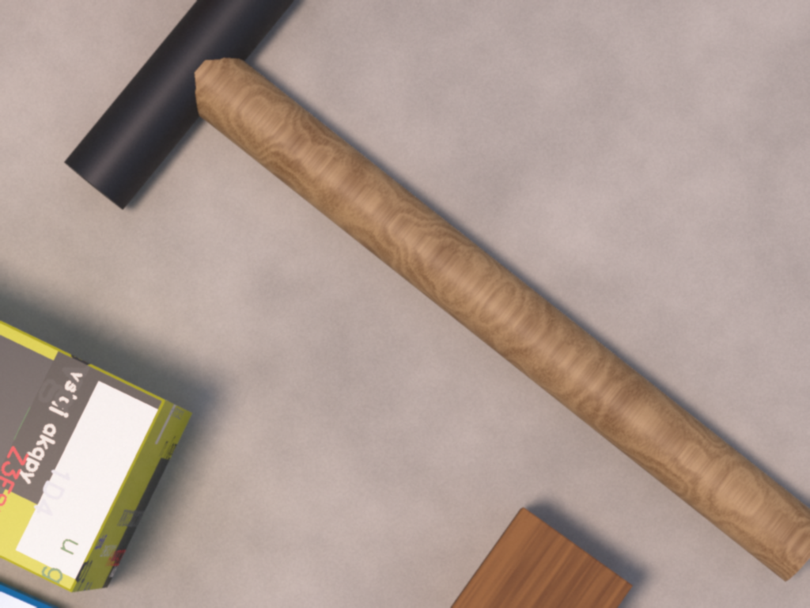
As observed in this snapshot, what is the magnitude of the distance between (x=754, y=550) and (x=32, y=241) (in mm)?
275

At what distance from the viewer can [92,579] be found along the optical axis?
74.5cm

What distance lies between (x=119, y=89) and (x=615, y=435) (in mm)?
216

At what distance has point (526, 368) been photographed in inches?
30.41

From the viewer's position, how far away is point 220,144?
2.633 ft

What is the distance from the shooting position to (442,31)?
805 millimetres

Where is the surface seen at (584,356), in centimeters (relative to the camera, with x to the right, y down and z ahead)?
(6.1, 1.8, 76.7)

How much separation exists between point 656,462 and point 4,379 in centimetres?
22.0

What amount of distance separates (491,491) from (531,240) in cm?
9.0

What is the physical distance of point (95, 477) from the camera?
716 mm

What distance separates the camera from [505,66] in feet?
2.635

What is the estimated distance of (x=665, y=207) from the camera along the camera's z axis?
31.36 inches

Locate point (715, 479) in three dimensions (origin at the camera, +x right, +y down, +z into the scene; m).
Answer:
(0.105, 0.059, 0.761)

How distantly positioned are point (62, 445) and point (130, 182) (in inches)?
4.28

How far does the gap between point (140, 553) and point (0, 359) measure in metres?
0.104

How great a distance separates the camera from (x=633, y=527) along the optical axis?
2.576 ft

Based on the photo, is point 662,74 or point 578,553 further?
point 662,74

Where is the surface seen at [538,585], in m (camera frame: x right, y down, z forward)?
(0.044, 0.093, 0.747)

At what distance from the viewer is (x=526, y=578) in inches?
29.41
